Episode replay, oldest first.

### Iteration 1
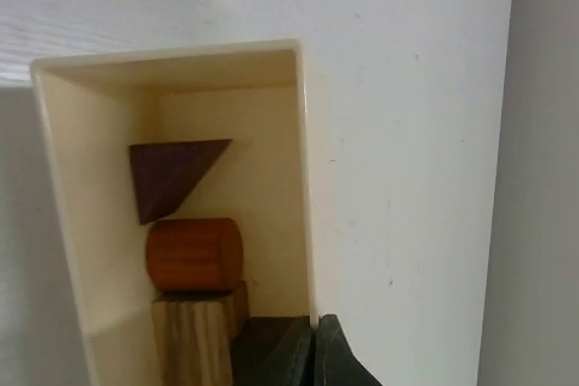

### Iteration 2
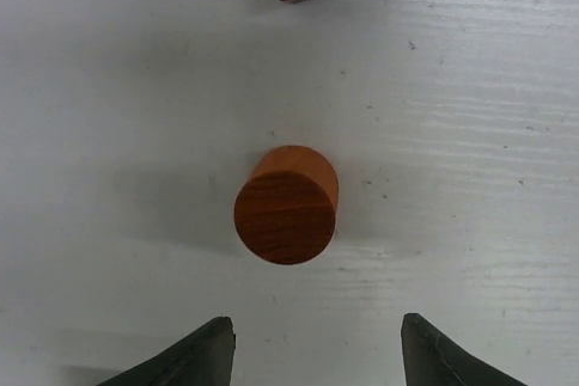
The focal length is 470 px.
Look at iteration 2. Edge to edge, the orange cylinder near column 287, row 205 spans 2.8 centimeters.
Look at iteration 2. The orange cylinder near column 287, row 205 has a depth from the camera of 13.1 centimeters.
